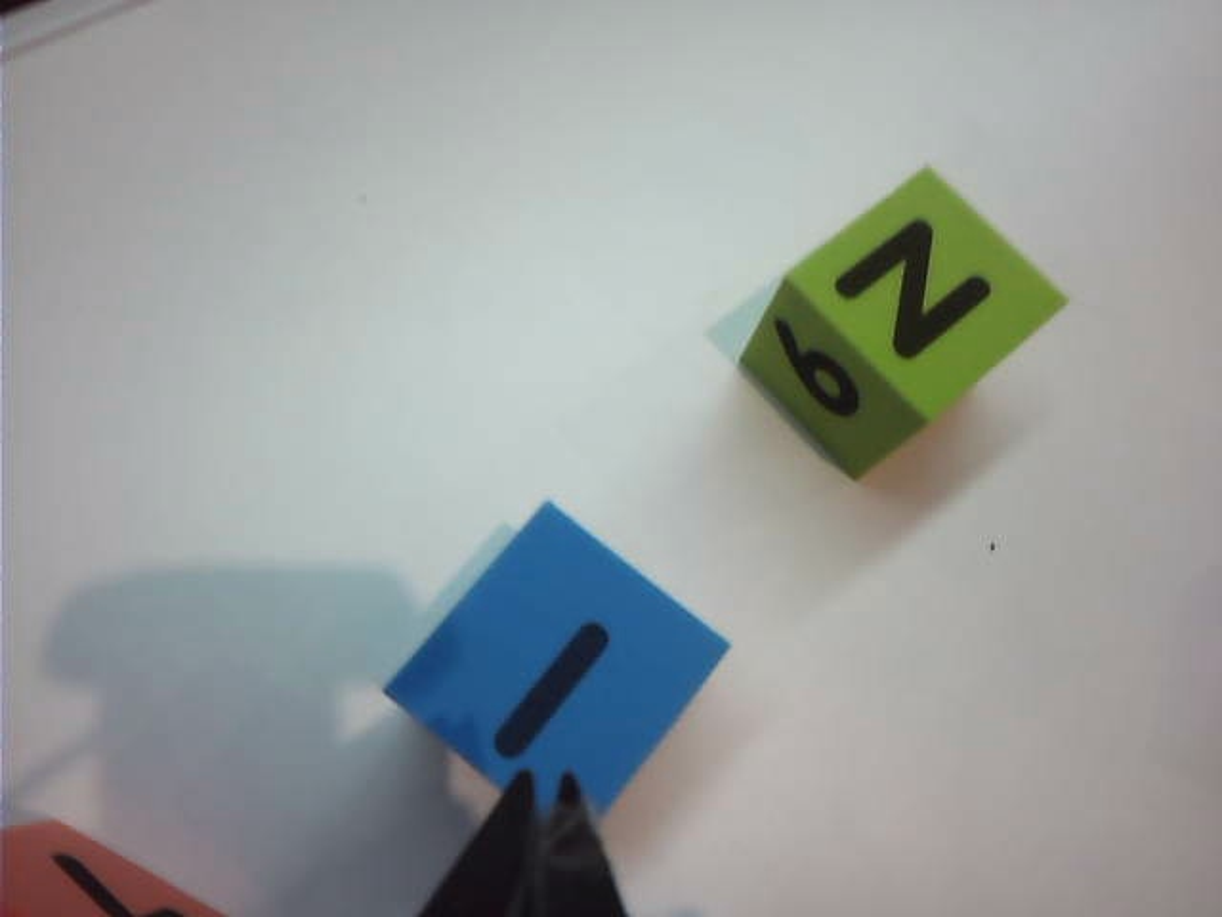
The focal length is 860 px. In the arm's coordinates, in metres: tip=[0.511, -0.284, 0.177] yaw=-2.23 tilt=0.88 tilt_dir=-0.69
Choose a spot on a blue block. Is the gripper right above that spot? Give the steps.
Blue block: at (558, 684)
Spot straight below the gripper: (567, 803)
Offset right in the picture ≈ -0.002 m
Offset up in the picture ≈ 0.022 m
Picture right, in the arm's axes = (cos(yaw), sin(yaw)) = (cos(-2.23), sin(-2.23)) = (-0.612, -0.790)
Picture up, in the arm's axes = (-sin(yaw), cos(yaw)) = (0.790, -0.612)
Move = offset right · picture right + offset up · picture up = -0.002 · (-0.612, -0.790) + 0.022 · (0.790, -0.612) = (0.019, -0.012) m
New position = tip + move = (0.511, -0.284) + (0.019, -0.012) = (0.530, -0.296) m
Length of the move = √(0.019² + (-0.012)²) = 0.022 m
Lined up (within 0.02 m)? 0.022 ≥ 0.02, so no
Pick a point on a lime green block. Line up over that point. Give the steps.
Lime green block: at (898, 316)
Spot straight below the gripper: (567, 803)
Offset right in the picture ≈ 0.074 m
Offset up in the picture ≈ 0.109 m
Picture right, in the arm's axes = (cos(yaw), sin(yaw)) = (cos(-2.23), sin(-2.23)) = (-0.612, -0.790)
Picture up, in the arm's axes = (-sin(yaw), cos(yaw)) = (0.790, -0.612)
Move = offset right · picture right + offset up · picture up = 0.074 · (-0.612, -0.790) + 0.109 · (0.790, -0.612) = (0.041, -0.125) m
New position = tip + move = (0.511, -0.284) + (0.041, -0.125) = (0.552, -0.409) m
Length of the move = √(0.041² + (-0.125)²) = 0.132 m
Lined up before moving (within 0.02 m)? 0.132 ≥ 0.02, so no
